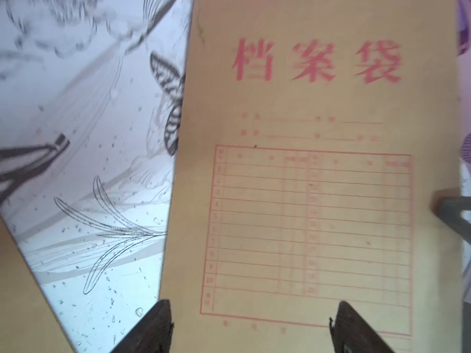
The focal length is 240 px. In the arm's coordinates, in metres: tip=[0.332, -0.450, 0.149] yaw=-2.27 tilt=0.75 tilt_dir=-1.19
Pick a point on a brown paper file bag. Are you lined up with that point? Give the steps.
Brown paper file bag: pixel (320, 133)
Going straight down, the gripper lands at: (198, 268)
Gap right in the image ≈ 0.093 m
Gap up in the image ≈ 0.110 m
Image right, in the arm's axes = (cos(yaw), sin(yaw)) = (cos(-2.27), sin(-2.27)) = (-0.644, -0.765)
Image up, in the arm's axes = (-sin(yaw), cos(yaw)) = (0.765, -0.644)
Move = gap right · image right + gap up · image up = 0.093 · (-0.644, -0.765) + 0.110 · (0.765, -0.644) = (0.024, -0.142) m
Target = tip + move = (0.332, -0.450) + (0.024, -0.142) = (0.356, -0.592) m
Length of the move = √(0.024² + (-0.142)²) = 0.144 m
Lined up (within 0.02 m)? 0.144 ≥ 0.02, so no
